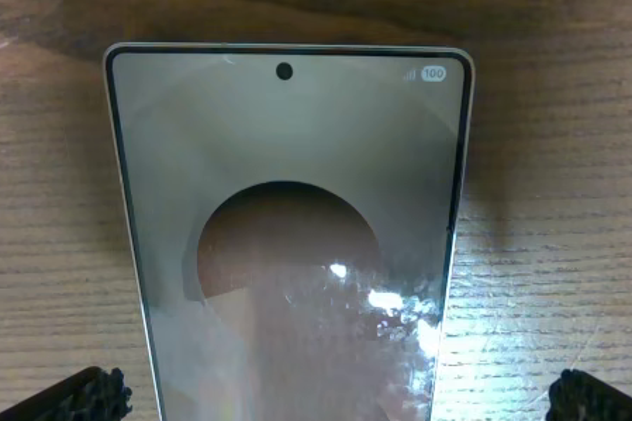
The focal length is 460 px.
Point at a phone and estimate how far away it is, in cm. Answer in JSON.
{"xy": [292, 144], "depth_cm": 10.2}
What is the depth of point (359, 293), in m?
0.115
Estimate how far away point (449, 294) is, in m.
0.122
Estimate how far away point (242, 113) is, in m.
0.099
